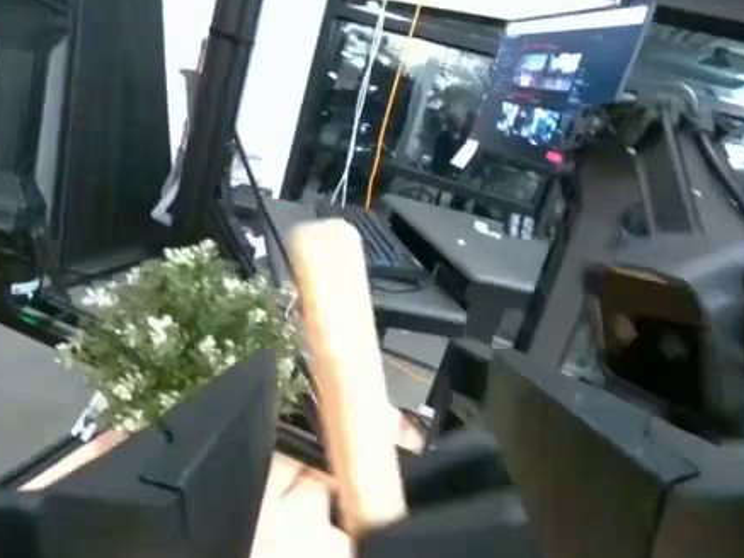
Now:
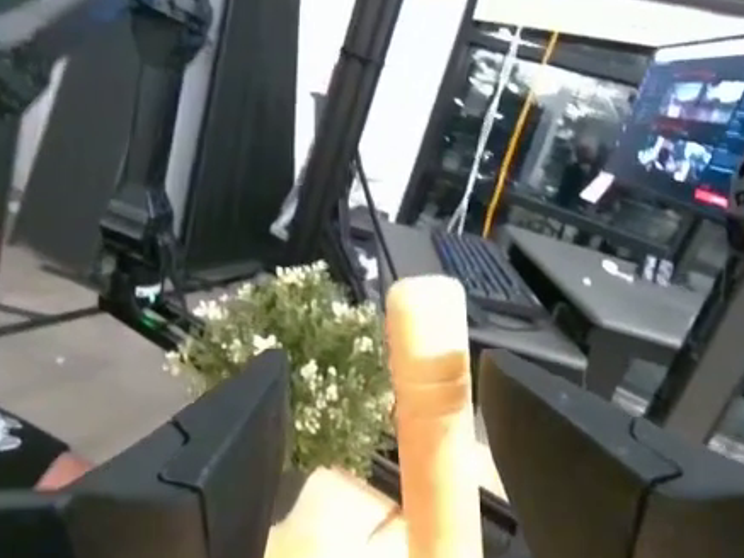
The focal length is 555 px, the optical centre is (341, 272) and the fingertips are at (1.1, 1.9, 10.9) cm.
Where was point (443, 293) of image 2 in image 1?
[340, 237]
